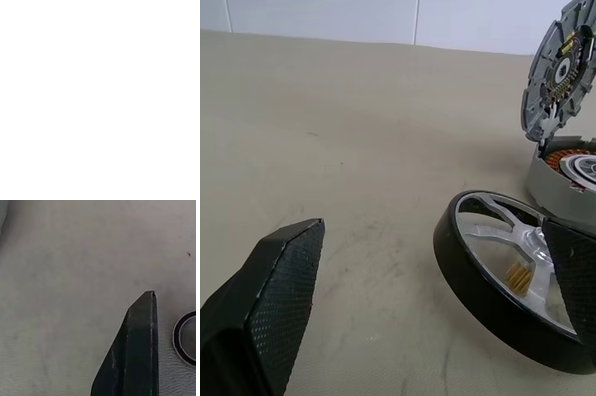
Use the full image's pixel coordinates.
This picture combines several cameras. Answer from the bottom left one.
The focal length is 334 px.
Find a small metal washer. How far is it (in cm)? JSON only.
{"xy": [189, 340], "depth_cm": 10.9}
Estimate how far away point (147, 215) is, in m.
0.136
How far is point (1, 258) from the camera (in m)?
0.128
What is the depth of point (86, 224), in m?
0.134
